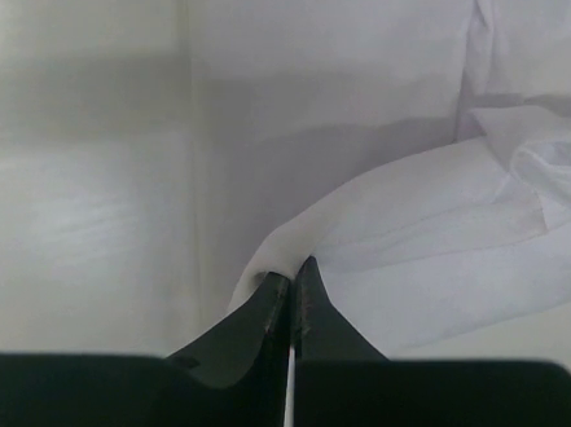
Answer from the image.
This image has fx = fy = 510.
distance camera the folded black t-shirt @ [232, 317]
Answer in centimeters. Folded black t-shirt not found.
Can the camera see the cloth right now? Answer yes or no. Yes.
